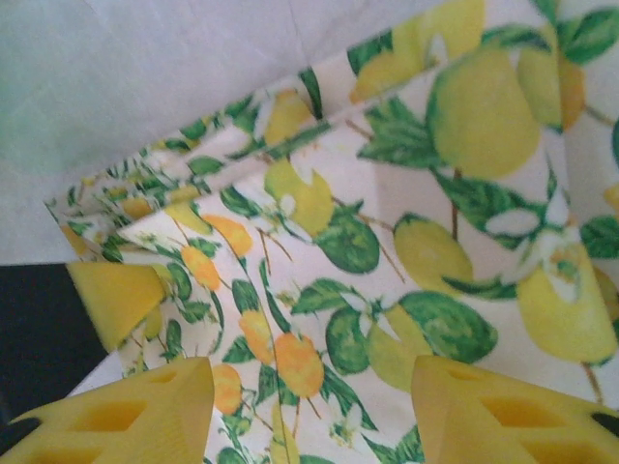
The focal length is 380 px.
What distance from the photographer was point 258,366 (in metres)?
0.14

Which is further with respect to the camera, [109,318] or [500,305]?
[109,318]

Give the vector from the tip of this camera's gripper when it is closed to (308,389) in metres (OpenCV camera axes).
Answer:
(0.000, 0.019, 0.038)

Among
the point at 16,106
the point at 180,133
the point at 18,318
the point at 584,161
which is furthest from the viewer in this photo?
the point at 16,106

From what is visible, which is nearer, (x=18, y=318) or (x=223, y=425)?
(x=18, y=318)

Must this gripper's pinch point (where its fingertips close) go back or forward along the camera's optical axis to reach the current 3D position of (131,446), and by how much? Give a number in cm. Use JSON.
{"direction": "back", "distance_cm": 3.7}

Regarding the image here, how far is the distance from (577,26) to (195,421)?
0.394ft

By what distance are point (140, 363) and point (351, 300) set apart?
14.5 centimetres

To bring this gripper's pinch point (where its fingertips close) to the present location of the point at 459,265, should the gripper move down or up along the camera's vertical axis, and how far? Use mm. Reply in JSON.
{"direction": "up", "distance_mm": 27}

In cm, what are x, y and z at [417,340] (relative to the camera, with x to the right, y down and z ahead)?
(3.0, 2.9, 10.2)

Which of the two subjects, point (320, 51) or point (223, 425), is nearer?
point (320, 51)

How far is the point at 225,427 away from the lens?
15.9cm

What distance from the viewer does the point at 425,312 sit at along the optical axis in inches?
3.89

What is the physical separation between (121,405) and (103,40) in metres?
0.17

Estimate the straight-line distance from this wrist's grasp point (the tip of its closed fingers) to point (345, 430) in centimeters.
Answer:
4.4

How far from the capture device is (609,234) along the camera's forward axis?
86mm

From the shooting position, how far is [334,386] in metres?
0.12

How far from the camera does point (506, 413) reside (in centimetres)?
7.1

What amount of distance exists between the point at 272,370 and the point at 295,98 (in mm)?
95

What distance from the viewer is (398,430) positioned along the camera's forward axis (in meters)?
0.11

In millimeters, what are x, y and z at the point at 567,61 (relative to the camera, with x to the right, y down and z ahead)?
(59, -38, 84)

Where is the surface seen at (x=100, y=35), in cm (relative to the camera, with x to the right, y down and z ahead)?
(-9.6, -9.3, 17.6)

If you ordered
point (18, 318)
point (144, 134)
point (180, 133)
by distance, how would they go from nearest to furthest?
point (18, 318) → point (180, 133) → point (144, 134)

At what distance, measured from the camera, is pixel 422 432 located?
8.6cm

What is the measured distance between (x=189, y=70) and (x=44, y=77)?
4.50 inches

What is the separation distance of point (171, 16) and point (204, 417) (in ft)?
0.48

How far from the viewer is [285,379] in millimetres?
136
